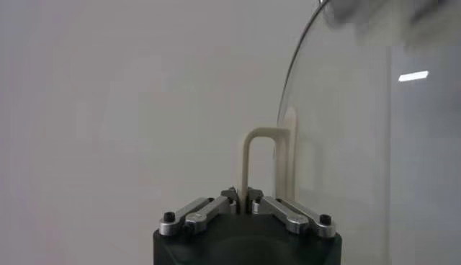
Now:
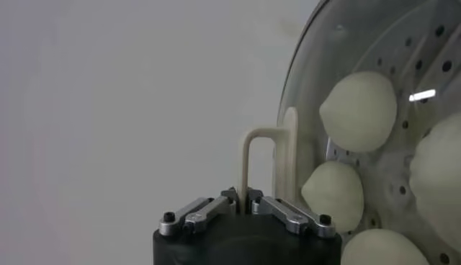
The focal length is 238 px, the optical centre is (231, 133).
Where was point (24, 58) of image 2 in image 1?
out of view
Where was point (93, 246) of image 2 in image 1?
[160, 86]
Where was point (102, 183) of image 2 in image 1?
[162, 34]
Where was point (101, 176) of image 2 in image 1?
[160, 29]
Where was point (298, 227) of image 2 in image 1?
on the gripper
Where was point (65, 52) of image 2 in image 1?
out of view
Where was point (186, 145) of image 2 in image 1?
out of view
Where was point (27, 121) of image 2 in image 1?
out of view
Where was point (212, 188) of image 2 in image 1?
[256, 29]
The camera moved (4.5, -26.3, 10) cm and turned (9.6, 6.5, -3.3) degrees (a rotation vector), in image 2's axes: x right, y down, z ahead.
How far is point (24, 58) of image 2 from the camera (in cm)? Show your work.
Match in image 1: out of view, so can't triangulate
Estimated depth ~ 52.3 cm
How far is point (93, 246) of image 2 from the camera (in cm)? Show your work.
Match in image 1: (160, 86)
Lens distortion: small
With the camera's turn undone = (160, 86) rotated by (-9.6, -6.5, 3.3) degrees = (133, 121)
Disparity in y = 121 - 246 = -125 px
Pixels from centre = 121 - 133 = -12 px
Depth = (focal length * move down - pixels from centre * move ahead) / disparity = (238 * (-26.3) - (-12) * 10) / (-125) = (-6259.4 - (-120)) / (-125) = -6139.4 / (-125) = 49.1 cm
